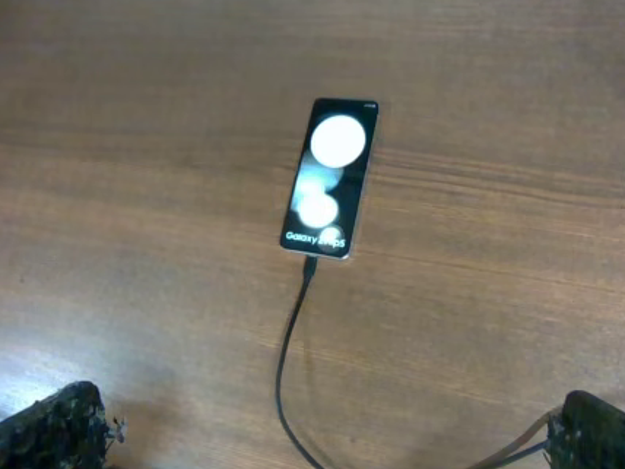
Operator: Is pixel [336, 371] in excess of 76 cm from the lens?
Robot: no
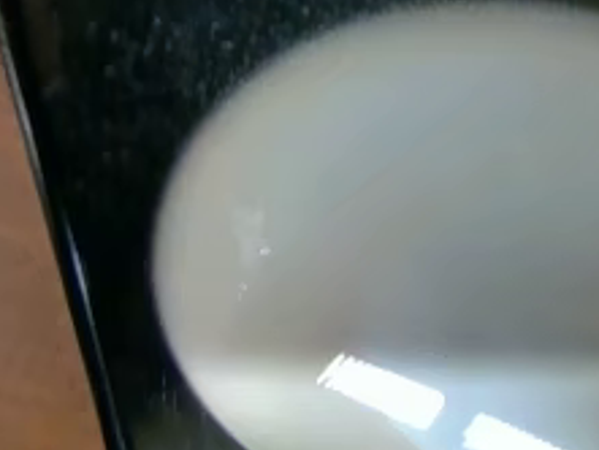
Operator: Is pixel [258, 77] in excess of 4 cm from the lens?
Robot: yes
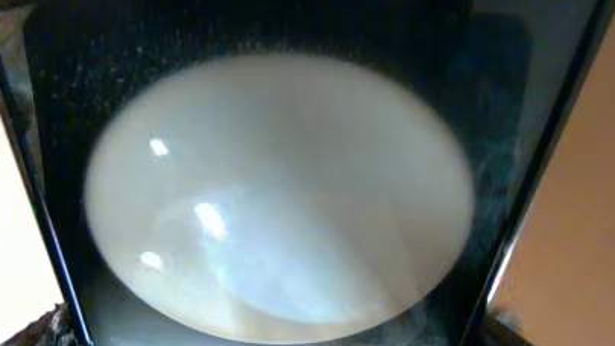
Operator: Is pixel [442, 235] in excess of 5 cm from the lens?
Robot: yes
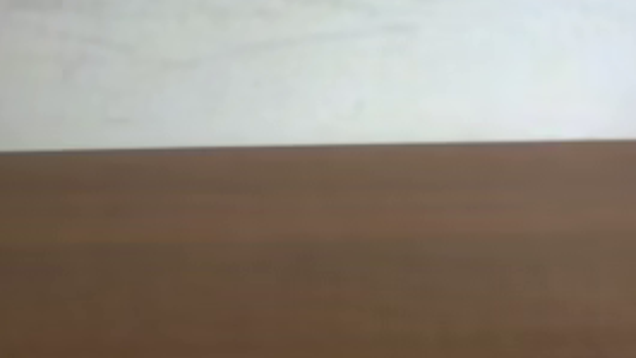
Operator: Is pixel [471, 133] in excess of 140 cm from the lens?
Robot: no
